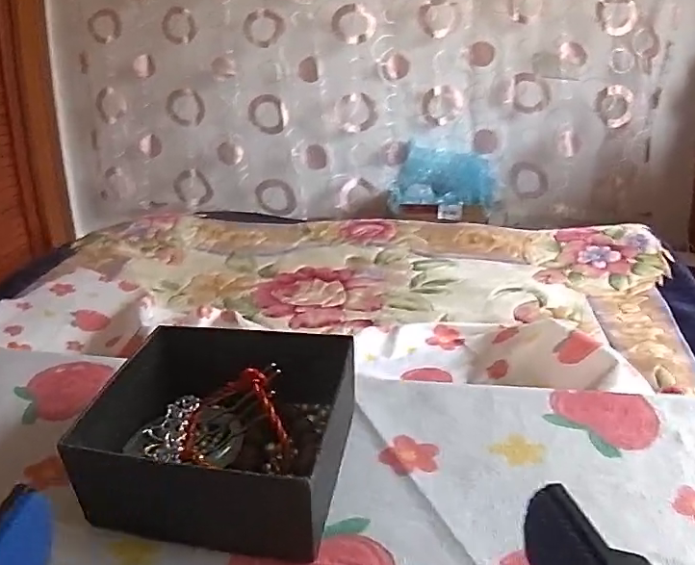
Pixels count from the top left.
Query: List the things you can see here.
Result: An open black box holding small jewelry-like items and a red cord, fabrics with fruit and flower prints, a blue translucent bundle, and a sheer curtain with a circle pattern.
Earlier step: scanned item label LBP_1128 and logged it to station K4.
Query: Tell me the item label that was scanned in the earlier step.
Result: The scanned item label was LBP_1128.
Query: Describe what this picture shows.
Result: A gripper's two tips reach toward an open box of trinkets resting on printed fabric, with a patterned curtain hanging in the background.
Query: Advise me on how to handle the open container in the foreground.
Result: Keep it level and grip its sides gently so the small items inside don't spill or tangle.
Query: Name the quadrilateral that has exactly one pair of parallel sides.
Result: A trapezoid (trapezium in British English).
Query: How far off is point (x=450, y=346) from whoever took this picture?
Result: 98 centimetres
